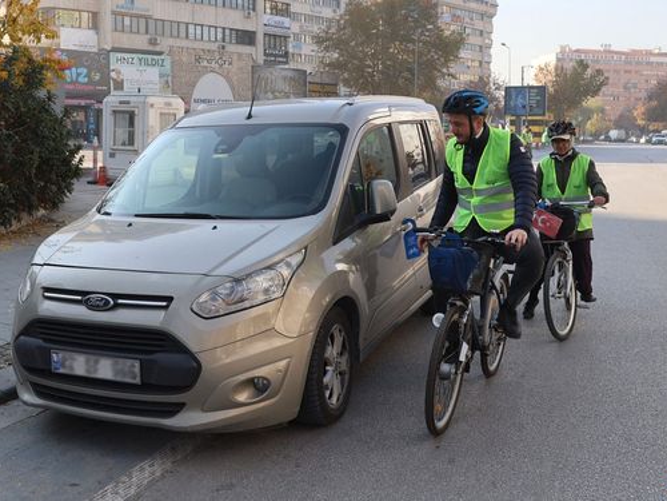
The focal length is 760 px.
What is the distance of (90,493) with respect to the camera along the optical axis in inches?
142

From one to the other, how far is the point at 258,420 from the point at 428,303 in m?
3.35

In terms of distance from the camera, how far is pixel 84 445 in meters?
4.15

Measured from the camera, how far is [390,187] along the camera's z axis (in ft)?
15.2

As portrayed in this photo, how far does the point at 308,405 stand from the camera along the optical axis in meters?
4.19

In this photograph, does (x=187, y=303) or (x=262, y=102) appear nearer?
(x=187, y=303)

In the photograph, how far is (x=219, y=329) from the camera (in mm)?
3696

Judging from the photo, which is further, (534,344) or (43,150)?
(43,150)

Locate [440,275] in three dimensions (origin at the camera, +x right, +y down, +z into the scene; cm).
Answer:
(62, 15, 445)

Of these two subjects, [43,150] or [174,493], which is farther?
[43,150]

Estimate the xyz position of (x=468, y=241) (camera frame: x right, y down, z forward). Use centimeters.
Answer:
(80, -6, 454)

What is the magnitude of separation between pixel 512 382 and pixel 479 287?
0.99 m

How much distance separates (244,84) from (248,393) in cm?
5334

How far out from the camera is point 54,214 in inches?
495

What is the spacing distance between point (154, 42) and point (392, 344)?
65.3 metres

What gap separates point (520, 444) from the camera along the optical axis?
4.21 metres

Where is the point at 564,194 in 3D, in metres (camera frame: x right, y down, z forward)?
(1.97, -0.48, 6.61)

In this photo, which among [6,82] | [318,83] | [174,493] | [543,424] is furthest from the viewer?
[318,83]

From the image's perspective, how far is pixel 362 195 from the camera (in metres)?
4.85

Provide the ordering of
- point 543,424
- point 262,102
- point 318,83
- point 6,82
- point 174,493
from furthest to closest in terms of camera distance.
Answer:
point 318,83 → point 6,82 → point 262,102 → point 543,424 → point 174,493

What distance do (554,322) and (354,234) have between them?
2326mm

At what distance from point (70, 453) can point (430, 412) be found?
1966 mm

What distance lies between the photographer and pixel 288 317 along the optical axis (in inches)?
153
